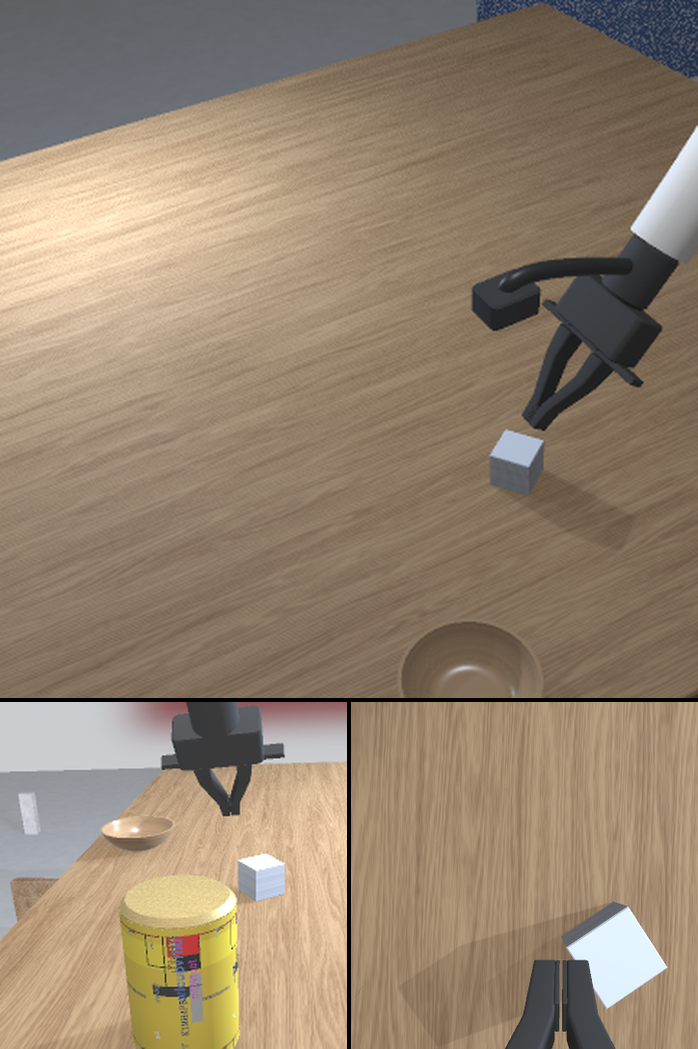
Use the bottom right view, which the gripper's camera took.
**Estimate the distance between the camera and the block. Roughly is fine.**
around 19 centimetres

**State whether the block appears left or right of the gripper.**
right

